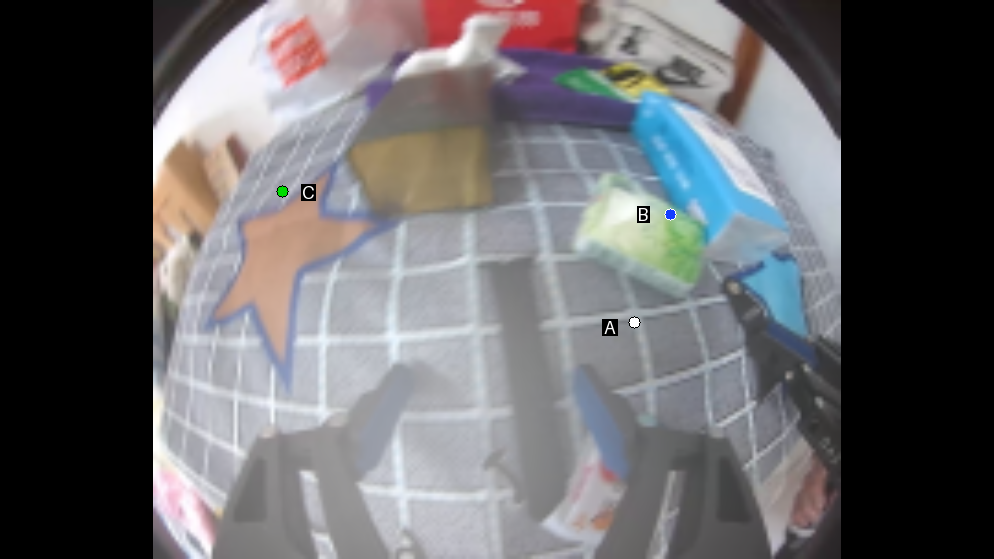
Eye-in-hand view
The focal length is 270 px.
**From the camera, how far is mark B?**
about 4.9 inches

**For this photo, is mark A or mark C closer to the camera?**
mark A

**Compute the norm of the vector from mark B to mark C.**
about 12.7 inches

